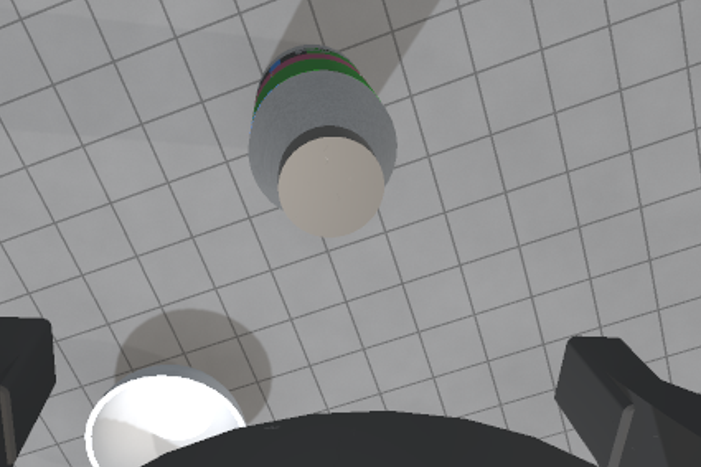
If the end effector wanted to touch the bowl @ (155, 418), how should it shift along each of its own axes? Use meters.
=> 0.070 to the left, 0.167 down, 0.209 forward
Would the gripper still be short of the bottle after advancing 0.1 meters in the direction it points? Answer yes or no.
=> No.
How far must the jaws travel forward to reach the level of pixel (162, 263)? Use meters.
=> 0.211
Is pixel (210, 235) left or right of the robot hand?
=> left
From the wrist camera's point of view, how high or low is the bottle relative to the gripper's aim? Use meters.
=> 0.019 up
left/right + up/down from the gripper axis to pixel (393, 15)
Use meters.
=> 0.048 to the right, 0.045 up
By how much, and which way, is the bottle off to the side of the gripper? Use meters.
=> 0.007 to the right
